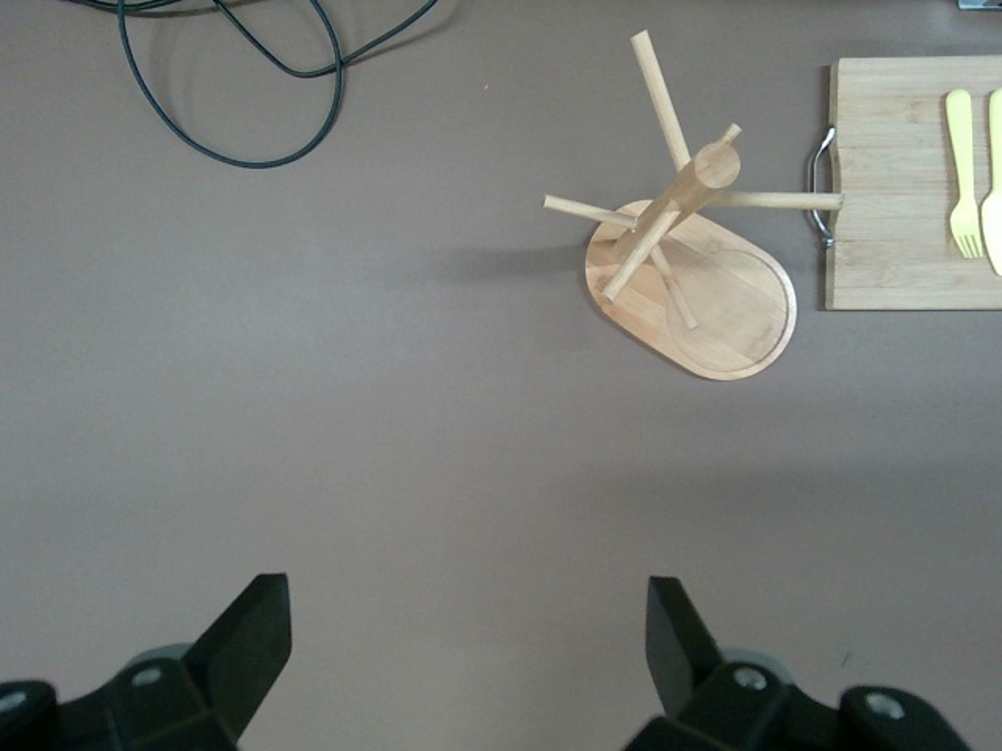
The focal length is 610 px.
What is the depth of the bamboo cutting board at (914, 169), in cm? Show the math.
Physical size ≈ 23.7 cm
Edge pixels: (914, 58), (914, 309)
Size in the image = 309 − 58 = 251 px
Distance from the camera = focal length × physical size ÷ size in the image = 610 × 23.7 ÷ 251 = 57.6 cm
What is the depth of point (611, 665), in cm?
62.6
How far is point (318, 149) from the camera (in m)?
0.61
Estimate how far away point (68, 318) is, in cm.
61.9
